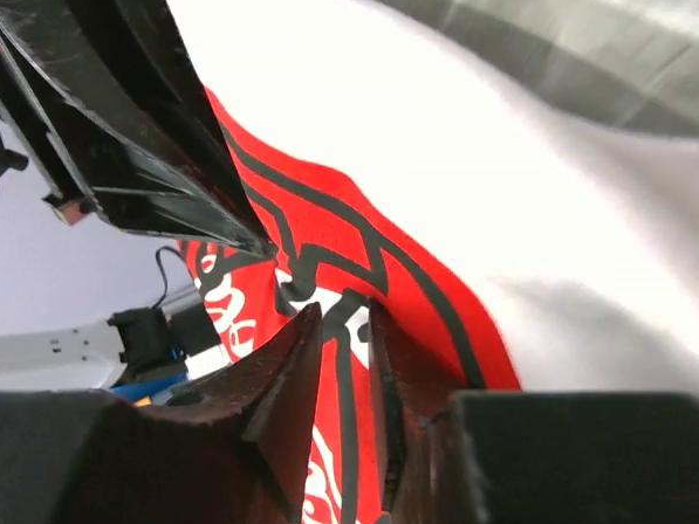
The camera's distance to the spot at pixel (602, 482) comes out to three centimetres.
Seen from the camera, the spot at pixel (13, 301) lies at a depth of seventy-five centimetres.
Depth-wise, of the spot at pixel (160, 177) and the spot at pixel (499, 151), the nearer is the spot at pixel (499, 151).
The estimated depth of the spot at pixel (684, 305) from the camera is six centimetres.
Of the spot at pixel (550, 50) and the spot at pixel (338, 278), the one with the larger depth is the spot at pixel (338, 278).
